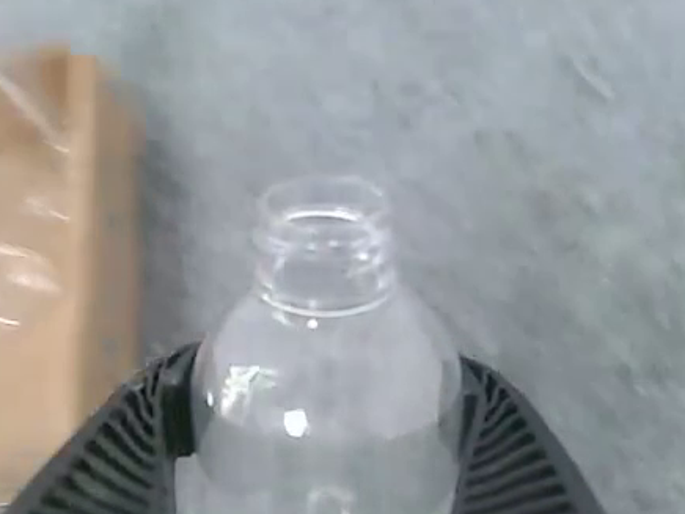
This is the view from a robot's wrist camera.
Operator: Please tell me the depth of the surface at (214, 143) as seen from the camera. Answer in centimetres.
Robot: approx. 30.1 centimetres
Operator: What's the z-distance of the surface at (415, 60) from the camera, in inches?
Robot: approx. 12.3 inches
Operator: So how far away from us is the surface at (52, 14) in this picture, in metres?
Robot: approx. 0.341 metres
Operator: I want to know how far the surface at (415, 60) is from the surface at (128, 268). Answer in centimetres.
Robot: approx. 15.1 centimetres
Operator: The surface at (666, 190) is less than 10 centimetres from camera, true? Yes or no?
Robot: no
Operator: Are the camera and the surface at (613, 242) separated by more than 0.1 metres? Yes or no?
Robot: yes
